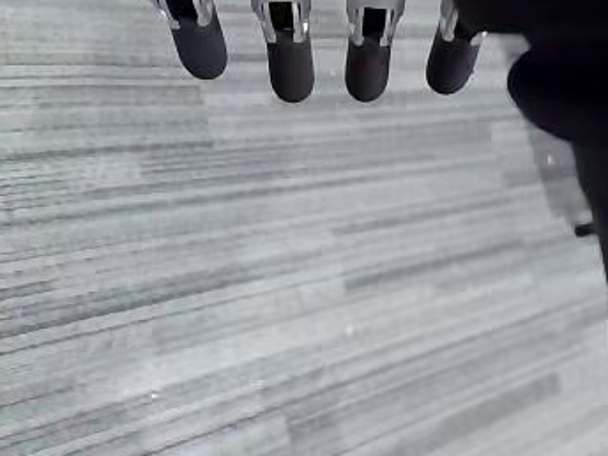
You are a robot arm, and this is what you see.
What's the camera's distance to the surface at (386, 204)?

Maybe 71.3 cm.

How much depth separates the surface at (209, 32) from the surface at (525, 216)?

My estimate is 63.6 cm.

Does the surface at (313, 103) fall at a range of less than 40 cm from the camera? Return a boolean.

false

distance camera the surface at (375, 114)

About 73.4 cm.

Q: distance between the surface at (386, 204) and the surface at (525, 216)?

Roughly 24.8 cm.

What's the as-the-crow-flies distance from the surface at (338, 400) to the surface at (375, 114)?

The distance is about 37.3 cm.

